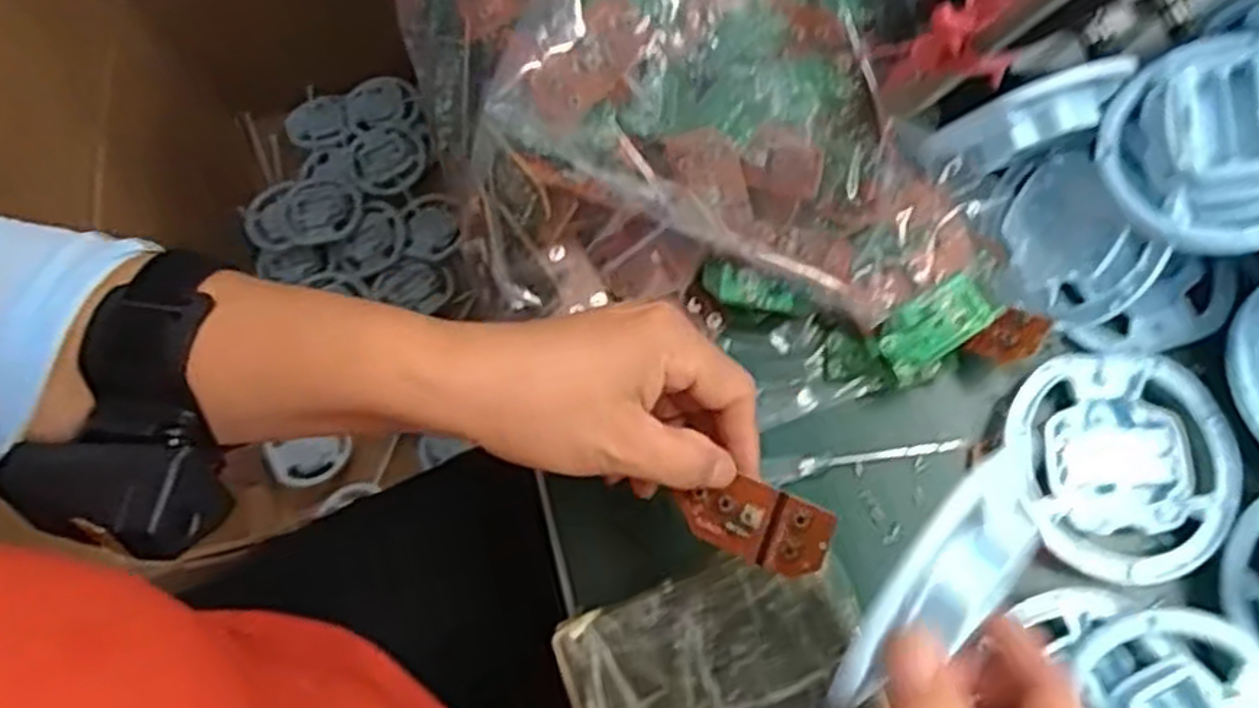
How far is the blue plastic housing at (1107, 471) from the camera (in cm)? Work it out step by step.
Endpoints: (1000, 447), (1239, 447)
Real span ~ 11.2 cm
Span in the image = 1239 - 1000 = 239 px
Focal length ~ 900 px
Distance = focal length * real span / span in the image = 900 * 11.2 / 239 = 42.2 cm
